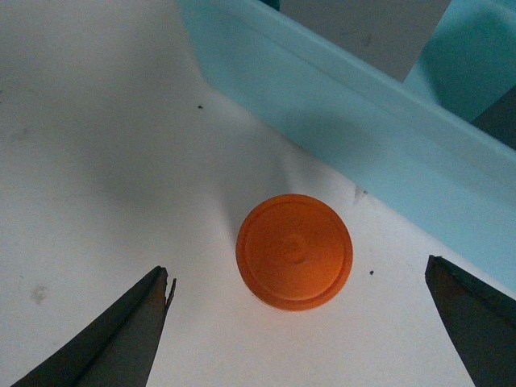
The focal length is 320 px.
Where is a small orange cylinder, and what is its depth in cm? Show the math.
Location: (294, 251)
Edge pixels: (236, 252), (352, 252)
Apparent size = 352 − 236 = 116 px
Real size ≈ 4.5 cm
Depth = focal length × real size ÷ apparent size = 320 × 4.5 ÷ 116 = 12.4 cm
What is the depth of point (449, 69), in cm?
25.5
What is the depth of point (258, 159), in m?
0.226
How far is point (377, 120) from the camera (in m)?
0.150
